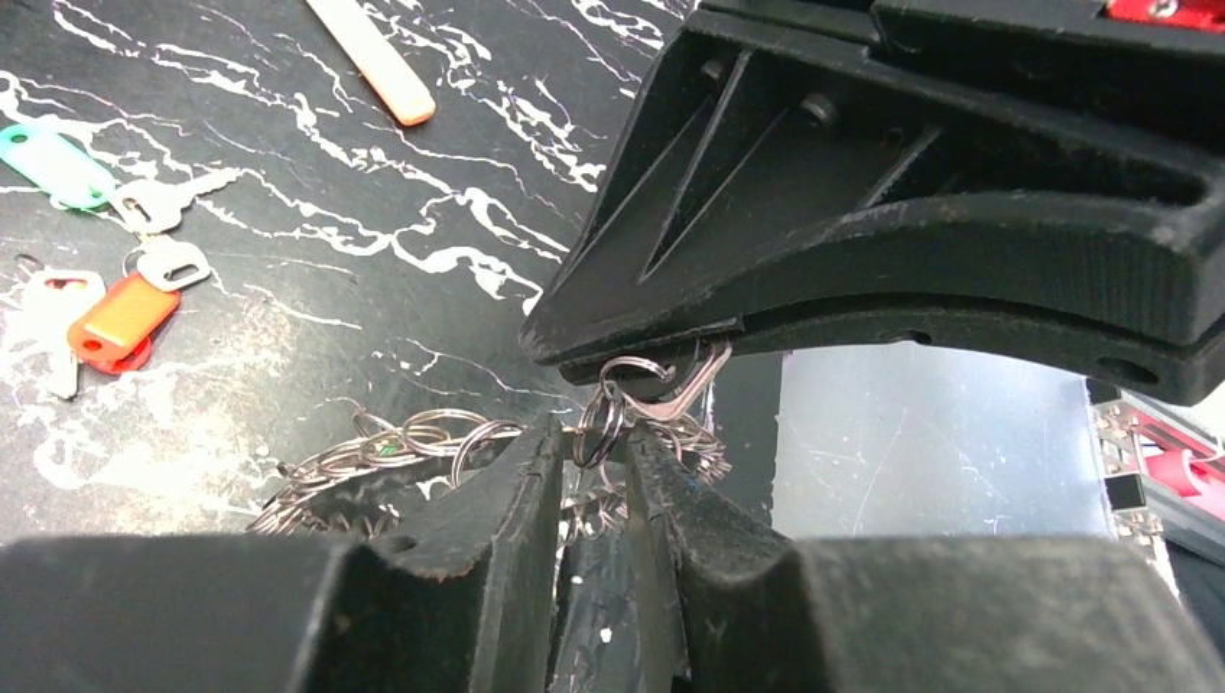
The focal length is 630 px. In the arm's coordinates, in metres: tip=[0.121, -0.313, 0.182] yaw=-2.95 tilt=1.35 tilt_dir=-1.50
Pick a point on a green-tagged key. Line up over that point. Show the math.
Green-tagged key: at (44, 158)
Spot straight below the gripper: (591, 426)
Gap right in the picture: about -0.180 m
Gap up in the picture: about 0.139 m
Picture right, in the arm's axes = (cos(yaw), sin(yaw)) = (cos(-2.95), sin(-2.95)) = (-0.982, -0.190)
Picture up, in the arm's axes = (-sin(yaw), cos(yaw)) = (0.190, -0.982)
Move = gap right * picture right + gap up * picture up = -0.180 * (-0.982, -0.190) + 0.139 * (0.190, -0.982) = (0.203, -0.102) m
Target = tip + move = (0.121, -0.313) + (0.203, -0.102) = (0.324, -0.415) m
Distance to move = sqrt(0.203^2 + (-0.102)^2) = 0.227 m
Lined up to begin with (within 0.02 m)? 0.227 >= 0.02, so no
